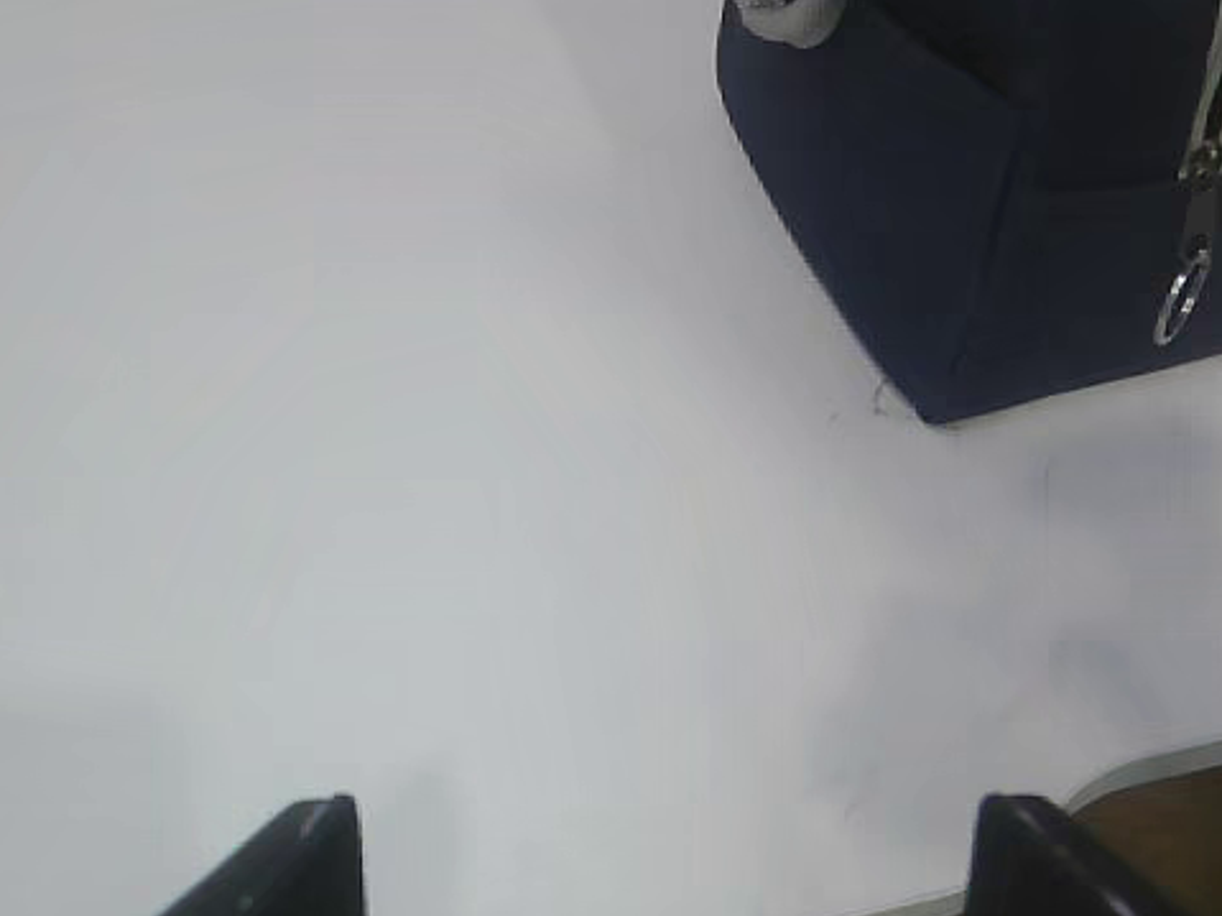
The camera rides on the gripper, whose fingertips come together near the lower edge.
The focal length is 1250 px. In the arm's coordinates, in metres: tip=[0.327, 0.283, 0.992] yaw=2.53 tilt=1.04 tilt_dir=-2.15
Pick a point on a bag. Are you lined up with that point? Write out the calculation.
Bag: at (1026, 218)
Going straight down, the gripper lands: below the picture
Gap right in the picture ~ 0.096 m
Gap up in the picture ~ 0.246 m
Picture right, in the arm's axes = (cos(yaw), sin(yaw)) = (cos(2.53), sin(2.53)) = (-0.819, 0.574)
Picture up, in the arm's axes = (-sin(yaw), cos(yaw)) = (-0.574, -0.819)
Move = gap right * picture right + gap up * picture up = 0.096 * (-0.819, 0.574) + 0.246 * (-0.574, -0.819) = (-0.220, -0.146) m
Target = tip + move = (0.327, 0.283) + (-0.220, -0.146) = (0.107, 0.137) m
Length of the move = sqrt((-0.220)**2 + (-0.146)**2) = 0.264 m
Lined up (within 0.02 m)? 0.264 >= 0.02, so no
